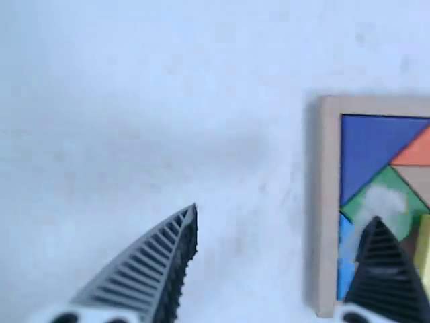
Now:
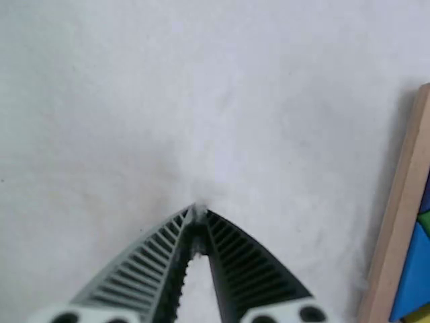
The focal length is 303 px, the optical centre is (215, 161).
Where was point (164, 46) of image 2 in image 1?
[115, 21]
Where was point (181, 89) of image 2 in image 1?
[132, 58]
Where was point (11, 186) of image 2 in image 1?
out of view
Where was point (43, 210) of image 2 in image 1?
[18, 172]
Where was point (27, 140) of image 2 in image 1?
[0, 112]
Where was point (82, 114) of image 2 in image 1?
[46, 85]
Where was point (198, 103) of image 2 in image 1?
[148, 70]
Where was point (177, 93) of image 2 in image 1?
[129, 62]
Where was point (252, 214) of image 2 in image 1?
[201, 165]
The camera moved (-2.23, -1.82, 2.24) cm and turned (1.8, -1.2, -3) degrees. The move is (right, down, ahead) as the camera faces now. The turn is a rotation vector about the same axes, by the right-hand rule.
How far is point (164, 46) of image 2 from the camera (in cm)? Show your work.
Match in image 1: (115, 21)
Lens distortion: small
With the camera's turn undone = (115, 21) rotated by (-1.8, 1.2, 3) degrees = (130, 28)
Shift in x = 130 - 164 = -34 px
Pixels from centre = 130 - 215 = -85 px
Depth = (focal length * move right - pixels from centre * move ahead) / shift = (303 * (-2.23) - (-85) * 2.24) / (-34) = (-675.69 - (-190.4)) / (-34) = -485.29 / (-34) = 14.3 cm
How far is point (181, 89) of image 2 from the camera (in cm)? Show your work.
Match in image 1: (132, 58)
Lens distortion: small
With the camera's turn undone = (132, 58) rotated by (-1.8, 1.2, 3) degrees = (145, 65)
Shift in x = 145 - 181 = -36 px
Pixels from centre = 145 - 215 = -70 px
Depth = (focal length * move right - pixels from centre * move ahead) / shift = (303 * (-2.23) - (-70) * 2.24) / (-36) = (-675.69 - (-156.8)) / (-36) = -518.89 / (-36) = 14.4 cm
